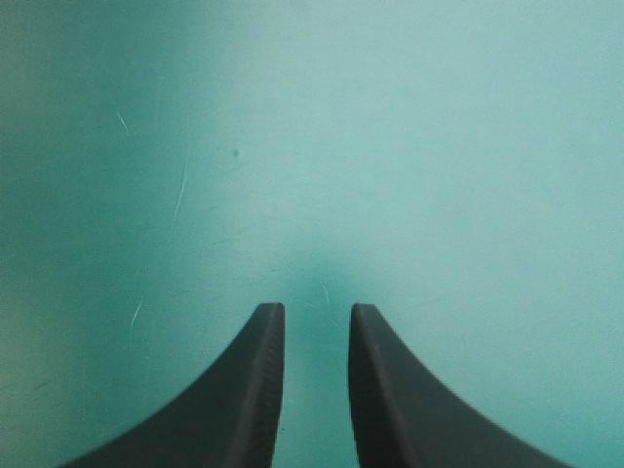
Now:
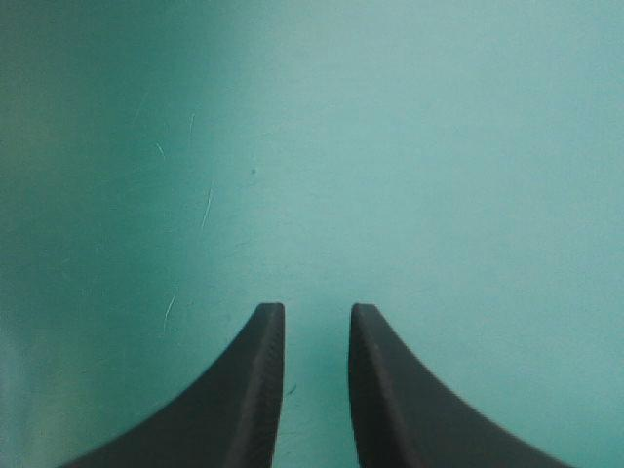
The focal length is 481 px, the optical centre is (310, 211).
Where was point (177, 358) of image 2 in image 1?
[153, 368]
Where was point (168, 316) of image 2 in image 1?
[141, 321]
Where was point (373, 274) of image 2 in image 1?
[375, 274]
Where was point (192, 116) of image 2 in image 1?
[162, 83]
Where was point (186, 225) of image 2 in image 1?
[159, 216]
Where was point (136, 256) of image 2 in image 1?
[101, 252]
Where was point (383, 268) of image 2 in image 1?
[386, 267]
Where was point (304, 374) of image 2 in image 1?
[296, 386]
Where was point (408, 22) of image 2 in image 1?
out of view
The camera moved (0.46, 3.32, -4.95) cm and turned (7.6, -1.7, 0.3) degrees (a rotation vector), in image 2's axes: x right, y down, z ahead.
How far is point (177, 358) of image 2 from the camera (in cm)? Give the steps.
In image 1: (153, 368)
Lens distortion: small
Corrected for the turn = (153, 368) rotated by (-7.6, 1.7, -0.3) degrees = (162, 441)
Disparity in y = 441 - 358 = 83 px
Pixels from centre = 441 - 211 = 230 px
Depth = (focal length · move down - pixels from centre · move ahead) / disparity = (481 · 3.32 - 230 · (-4.95)) / 83 = (1596.92 - (-1138.5)) / 83 = 2735.42 / 83 = 33.0 cm
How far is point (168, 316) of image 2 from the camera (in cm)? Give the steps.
In image 1: (141, 321)
Lens distortion: small
Corrected for the turn = (141, 321) rotated by (-7.6, 1.7, -0.3) degrees = (151, 390)
Disparity in y = 390 - 316 = 74 px
Pixels from centre = 390 - 211 = 179 px
Depth = (focal length · move down - pixels from centre · move ahead) / disparity = (481 · 3.32 - 179 · (-4.95)) / 74 = (1596.92 - (-886.05)) / 74 = 2482.97 / 74 = 33.6 cm
